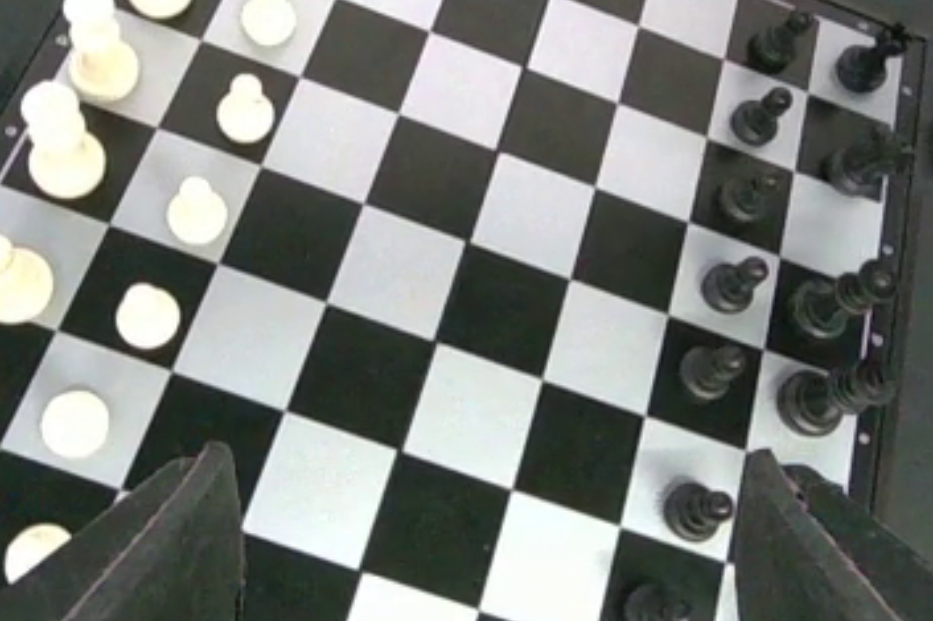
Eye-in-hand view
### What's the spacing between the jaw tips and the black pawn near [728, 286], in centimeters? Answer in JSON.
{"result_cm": 22.4}

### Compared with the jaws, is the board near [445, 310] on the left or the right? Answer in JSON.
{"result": "left"}

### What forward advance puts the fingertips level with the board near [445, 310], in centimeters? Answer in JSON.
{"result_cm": 17.5}

